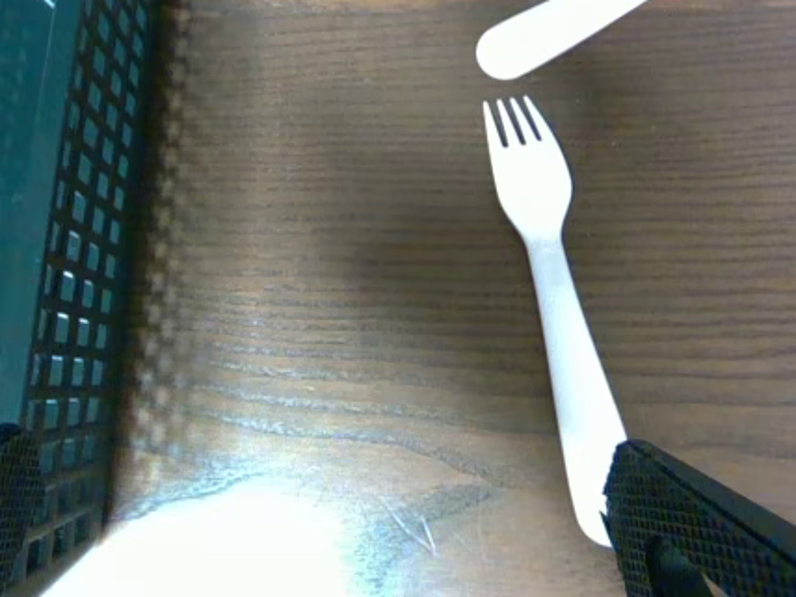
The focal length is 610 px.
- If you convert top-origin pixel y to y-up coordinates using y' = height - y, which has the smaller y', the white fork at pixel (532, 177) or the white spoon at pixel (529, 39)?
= the white fork
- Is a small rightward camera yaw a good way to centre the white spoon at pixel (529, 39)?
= yes
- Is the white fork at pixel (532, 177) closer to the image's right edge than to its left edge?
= yes
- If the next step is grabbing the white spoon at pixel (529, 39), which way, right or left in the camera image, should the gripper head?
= right
